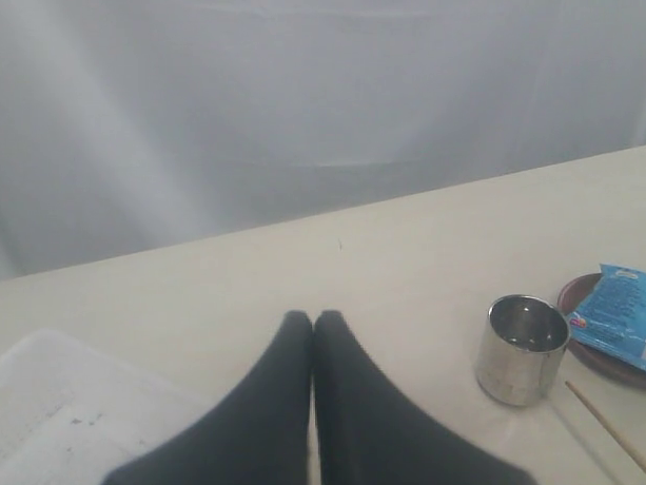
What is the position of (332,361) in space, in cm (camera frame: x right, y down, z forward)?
(0.2, 2.1, 9.1)

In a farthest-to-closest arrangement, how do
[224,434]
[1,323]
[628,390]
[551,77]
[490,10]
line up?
[551,77] → [490,10] → [1,323] → [628,390] → [224,434]

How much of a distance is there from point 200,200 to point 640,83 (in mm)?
912

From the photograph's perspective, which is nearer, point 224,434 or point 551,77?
point 224,434

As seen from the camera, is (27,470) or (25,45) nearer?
(27,470)

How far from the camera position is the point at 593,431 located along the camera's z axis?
0.458m

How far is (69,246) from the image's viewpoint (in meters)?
0.912

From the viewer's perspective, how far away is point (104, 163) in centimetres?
84.6

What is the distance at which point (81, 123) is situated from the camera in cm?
79.6

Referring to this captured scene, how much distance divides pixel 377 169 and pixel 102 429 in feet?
2.361

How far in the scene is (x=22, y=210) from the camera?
846 millimetres

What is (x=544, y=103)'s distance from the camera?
103.8 cm

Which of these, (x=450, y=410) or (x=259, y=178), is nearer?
(x=450, y=410)

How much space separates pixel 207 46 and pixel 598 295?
0.641 m

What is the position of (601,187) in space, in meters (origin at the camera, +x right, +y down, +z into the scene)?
(0.401, -0.080, 0.757)

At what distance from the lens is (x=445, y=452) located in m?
0.063

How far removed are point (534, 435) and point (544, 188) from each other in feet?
1.354

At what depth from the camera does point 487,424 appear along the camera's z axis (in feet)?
1.529

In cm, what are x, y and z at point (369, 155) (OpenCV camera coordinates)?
(9.1, -17.1, 101.4)

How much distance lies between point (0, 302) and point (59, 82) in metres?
0.335

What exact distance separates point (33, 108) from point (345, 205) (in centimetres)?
57.8

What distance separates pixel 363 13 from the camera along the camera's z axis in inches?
33.25

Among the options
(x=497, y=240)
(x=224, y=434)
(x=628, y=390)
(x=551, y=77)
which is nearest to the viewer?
(x=224, y=434)
